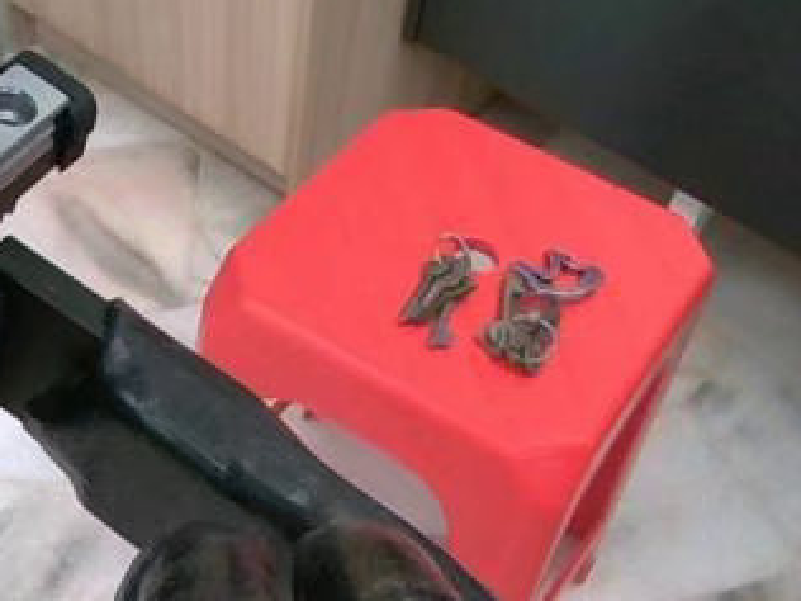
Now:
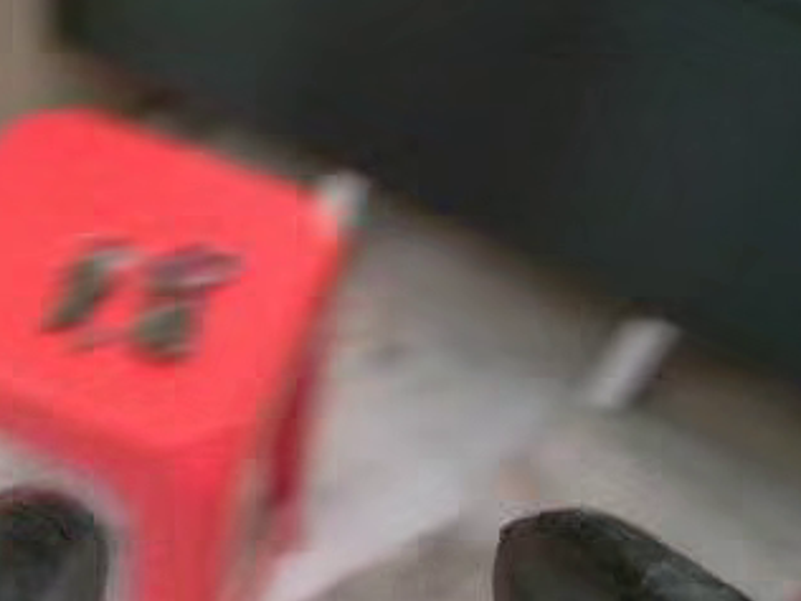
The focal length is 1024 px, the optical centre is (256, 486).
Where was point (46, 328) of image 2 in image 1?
[396, 321]
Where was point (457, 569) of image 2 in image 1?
out of view
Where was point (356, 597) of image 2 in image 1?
out of view
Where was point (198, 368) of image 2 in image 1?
[545, 382]
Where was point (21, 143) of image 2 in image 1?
[389, 137]
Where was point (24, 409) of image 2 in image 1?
[365, 398]
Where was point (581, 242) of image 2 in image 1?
out of view
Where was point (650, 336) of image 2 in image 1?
out of view
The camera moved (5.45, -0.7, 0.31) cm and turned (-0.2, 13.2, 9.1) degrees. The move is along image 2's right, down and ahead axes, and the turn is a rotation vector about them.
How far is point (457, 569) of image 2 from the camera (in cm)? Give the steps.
Match in image 1: out of view, so can't triangulate
Estimated depth ≈ 109.7 cm
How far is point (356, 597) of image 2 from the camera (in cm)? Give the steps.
Match in image 1: out of view, so can't triangulate
Estimated depth ≈ 105.6 cm
